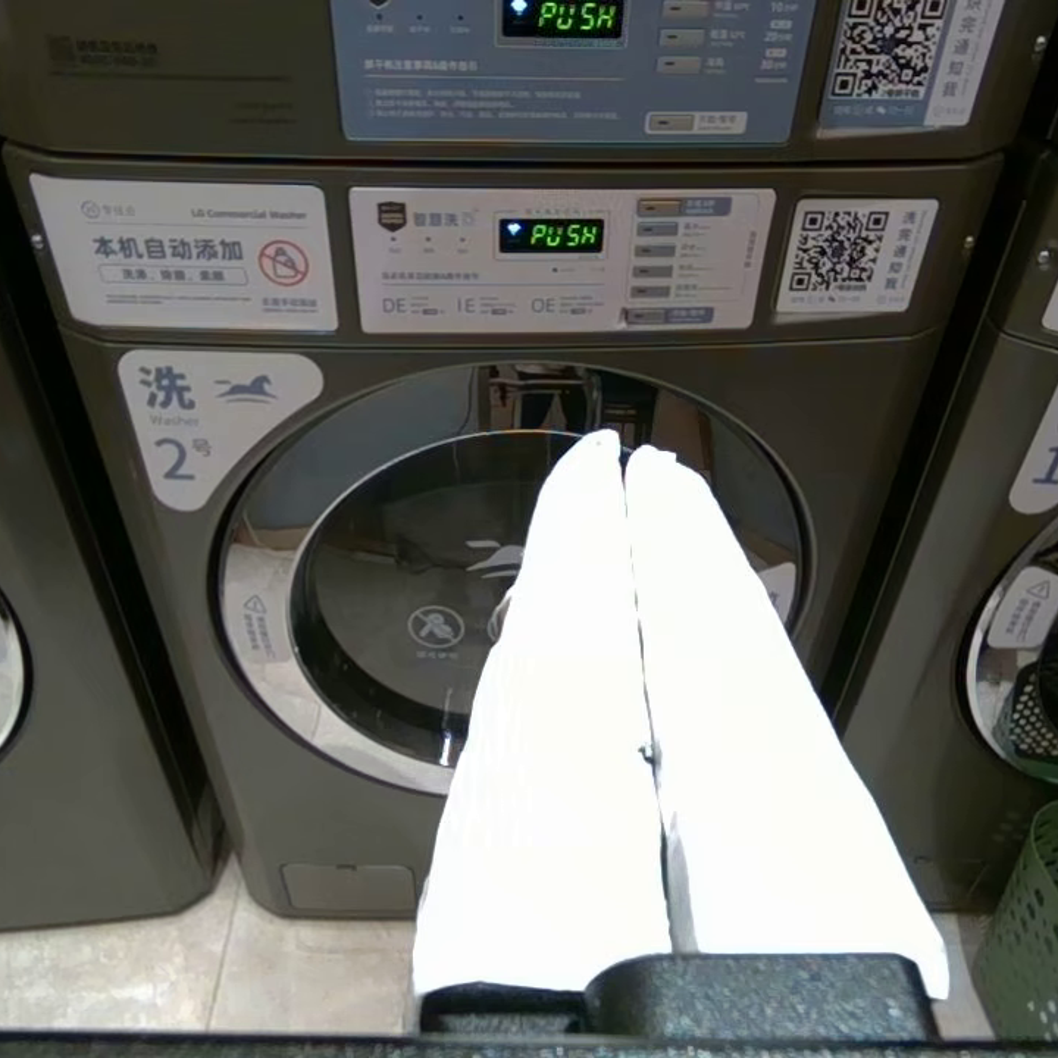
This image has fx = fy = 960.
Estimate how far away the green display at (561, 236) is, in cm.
65.2
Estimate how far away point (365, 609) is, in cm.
89.6
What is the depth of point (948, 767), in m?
1.05
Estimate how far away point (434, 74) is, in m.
0.57
